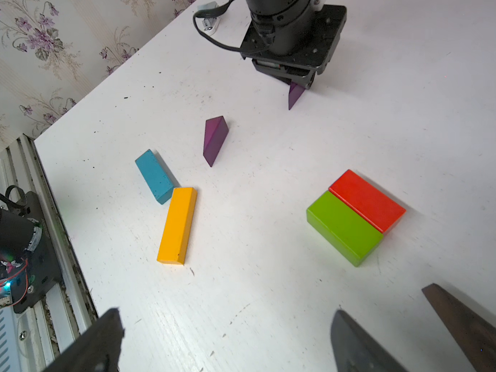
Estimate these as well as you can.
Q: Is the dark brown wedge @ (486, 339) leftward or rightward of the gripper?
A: right
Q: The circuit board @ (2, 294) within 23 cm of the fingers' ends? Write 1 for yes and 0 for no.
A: 0
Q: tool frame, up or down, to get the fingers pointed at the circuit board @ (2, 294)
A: down
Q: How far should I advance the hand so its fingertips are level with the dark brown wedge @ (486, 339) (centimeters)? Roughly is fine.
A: 4 cm
